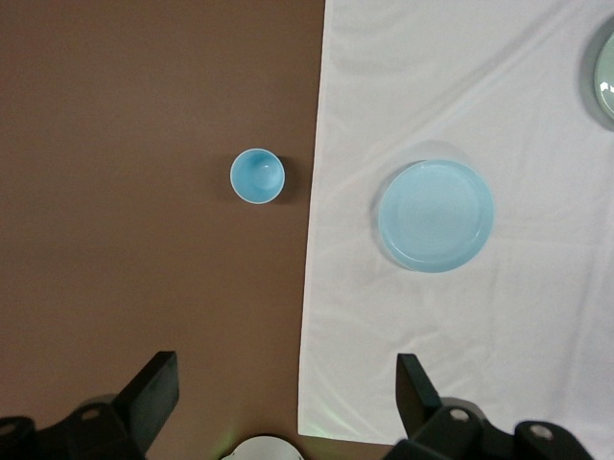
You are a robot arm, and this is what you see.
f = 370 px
1. Locate the cup with one point. Not visible? Then just say "missing".
257,176
2. Depth reading at point 83,26 (centimetres)? Tell me briefly.
The range from the camera to point 83,26 is 55.8 cm.
3. In this image, is point 342,69 over 100 cm away from the camera? Return a boolean.
false
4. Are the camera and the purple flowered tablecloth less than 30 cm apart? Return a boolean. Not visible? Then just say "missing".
missing
